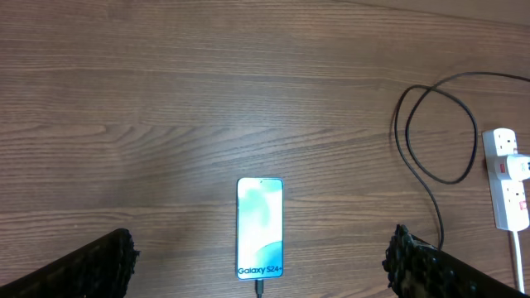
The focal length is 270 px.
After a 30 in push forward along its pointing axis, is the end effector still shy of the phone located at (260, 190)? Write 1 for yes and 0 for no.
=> 0
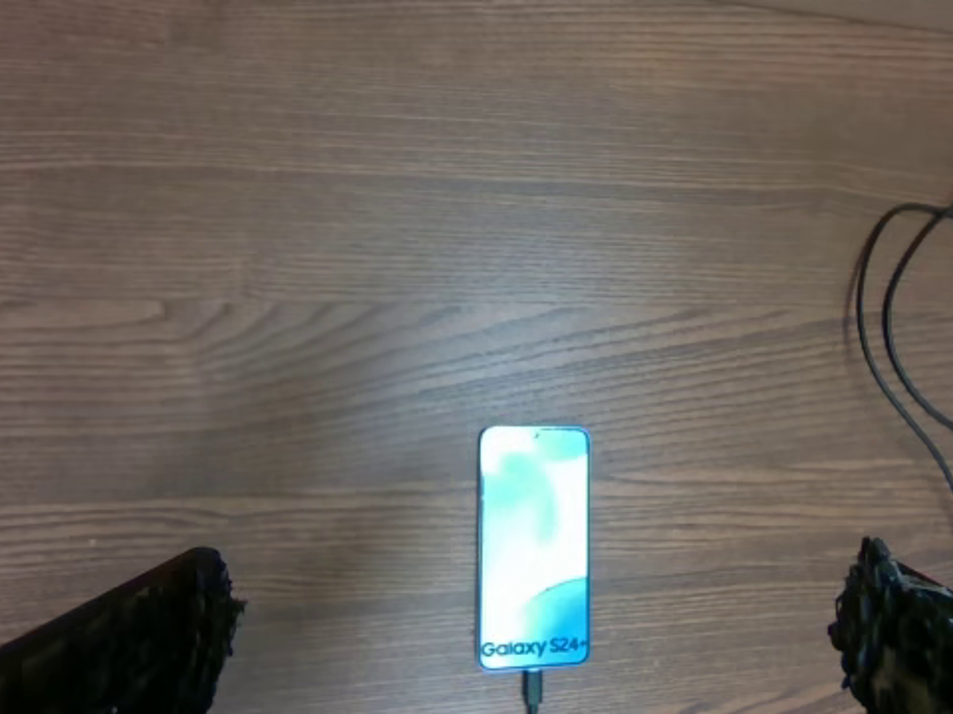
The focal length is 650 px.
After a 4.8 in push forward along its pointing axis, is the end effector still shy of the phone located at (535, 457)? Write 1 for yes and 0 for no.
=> 1
